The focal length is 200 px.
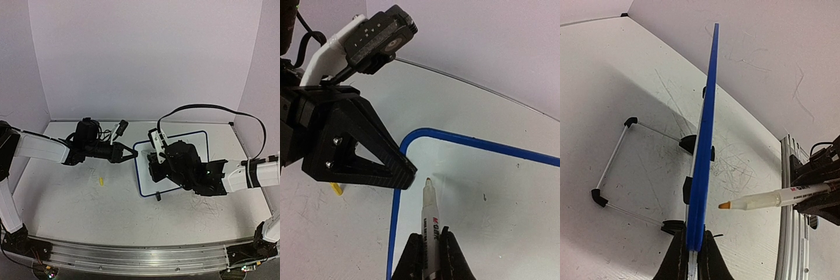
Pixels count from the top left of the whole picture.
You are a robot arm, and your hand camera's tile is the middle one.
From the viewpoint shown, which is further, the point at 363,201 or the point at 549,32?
the point at 549,32

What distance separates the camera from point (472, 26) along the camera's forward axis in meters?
0.486

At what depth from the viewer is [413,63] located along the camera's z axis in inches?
26.66

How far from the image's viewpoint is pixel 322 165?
14.1 centimetres

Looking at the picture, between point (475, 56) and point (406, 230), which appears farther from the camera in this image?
point (475, 56)

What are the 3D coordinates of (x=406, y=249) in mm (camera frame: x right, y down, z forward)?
(-6, 49, 80)

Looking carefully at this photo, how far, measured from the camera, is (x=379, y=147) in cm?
14.1

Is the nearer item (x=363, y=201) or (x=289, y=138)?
(x=289, y=138)

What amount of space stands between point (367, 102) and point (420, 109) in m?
0.309

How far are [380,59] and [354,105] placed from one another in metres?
0.040

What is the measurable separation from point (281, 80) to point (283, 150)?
0.221 ft

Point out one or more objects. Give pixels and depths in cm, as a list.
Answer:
- white marker [431,213]: 10.3 cm

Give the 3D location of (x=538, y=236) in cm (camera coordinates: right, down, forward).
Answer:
(10.0, 8.3, 13.6)

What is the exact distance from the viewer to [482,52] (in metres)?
0.521

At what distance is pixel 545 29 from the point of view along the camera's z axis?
370 millimetres

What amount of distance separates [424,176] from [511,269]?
123 mm

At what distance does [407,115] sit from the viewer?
45.6 cm

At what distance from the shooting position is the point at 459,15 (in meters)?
0.486
